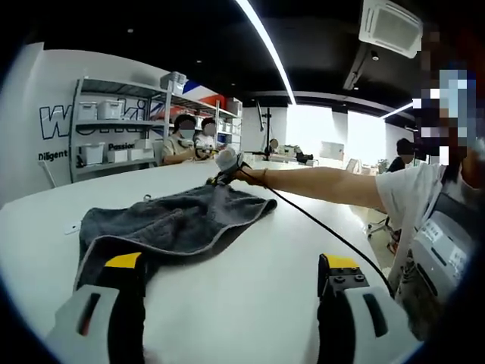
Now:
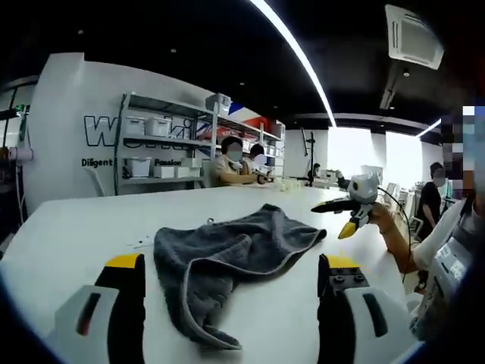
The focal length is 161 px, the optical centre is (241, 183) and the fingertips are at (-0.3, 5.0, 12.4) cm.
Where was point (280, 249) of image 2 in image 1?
[214, 223]
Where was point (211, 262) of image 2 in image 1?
[122, 241]
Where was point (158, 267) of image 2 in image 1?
[83, 250]
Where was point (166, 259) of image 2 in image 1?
[87, 241]
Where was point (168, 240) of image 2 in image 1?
[95, 220]
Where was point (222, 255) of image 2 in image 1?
[142, 233]
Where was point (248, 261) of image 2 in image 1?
[174, 238]
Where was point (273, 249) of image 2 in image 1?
[206, 223]
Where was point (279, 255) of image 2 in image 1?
[212, 230]
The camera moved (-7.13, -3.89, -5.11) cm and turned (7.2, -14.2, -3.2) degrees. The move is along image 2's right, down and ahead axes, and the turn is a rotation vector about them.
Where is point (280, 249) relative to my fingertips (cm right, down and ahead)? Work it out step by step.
Same point in image 1: (214, 223)
Lens distortion: too large to triangulate
Depth by eye ≈ 33.2 cm
Right of the camera ≈ 8.9 cm
Down from the camera ≈ 14.9 cm
From the fingertips = (right, down, depth) − fingertips = (8.9, 14.9, 33.2) − (-0.3, 5.0, 12.4) = (9.2, 9.9, 20.8) cm
Between the fingers? no
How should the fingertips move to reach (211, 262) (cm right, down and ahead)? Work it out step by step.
Same point in image 1: (122, 241)
Lens distortion: too large to triangulate
Depth by eye ≈ 23.4 cm
Right of the camera ≈ -4.7 cm
Down from the camera ≈ 12.8 cm
From the fingertips = (right, down, depth) − fingertips = (-4.7, 12.8, 23.4) − (-0.3, 5.0, 12.4) = (-4.4, 7.8, 11.0) cm
Between the fingers? no
